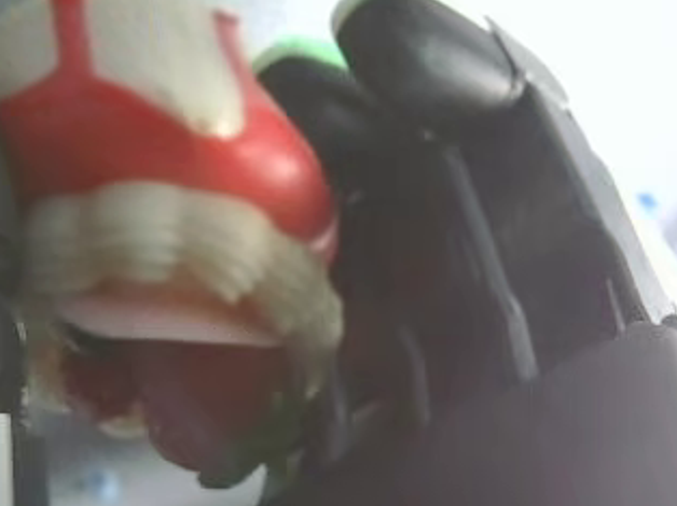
- which farther the spot at pixel (x=555, y=31) or the spot at pixel (x=654, y=41): The spot at pixel (x=654, y=41)
- camera range to the spot at pixel (x=637, y=9): 22 cm
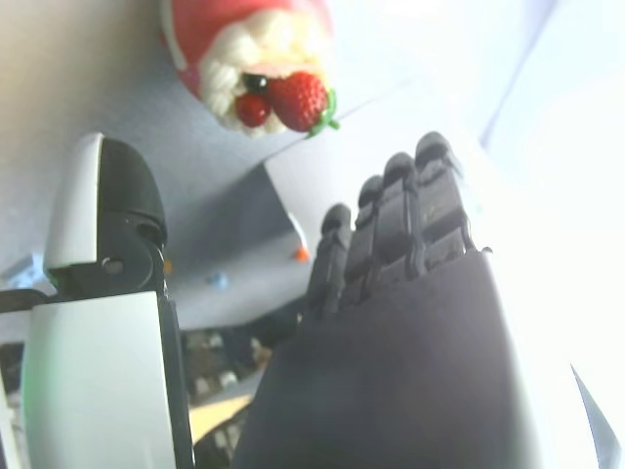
- which farther the spot at pixel (x=604, y=447) or the spot at pixel (x=199, y=176): The spot at pixel (x=604, y=447)
- camera range to the spot at pixel (x=503, y=95): 34 cm
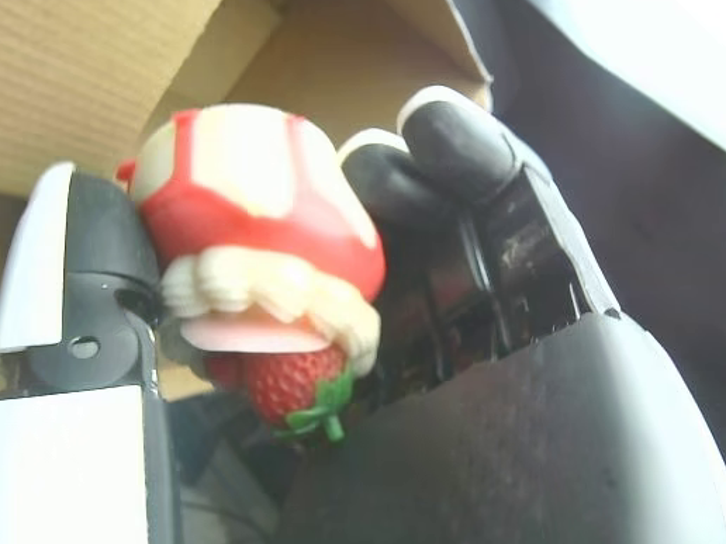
- camera range to the spot at pixel (x=349, y=4): 33 cm
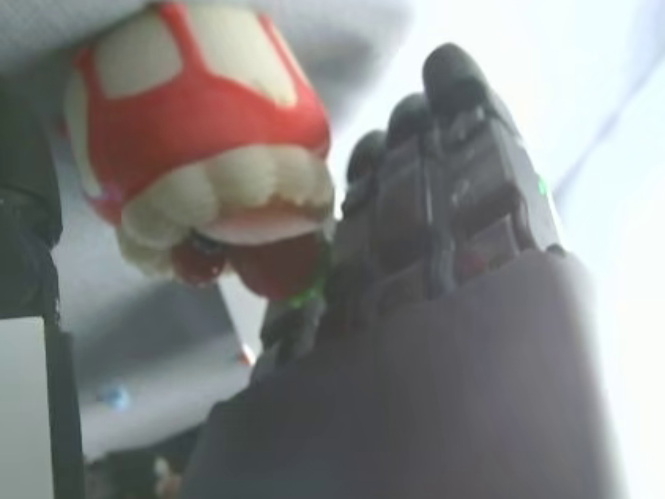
- camera range to the spot at pixel (x=210, y=88): 11 cm
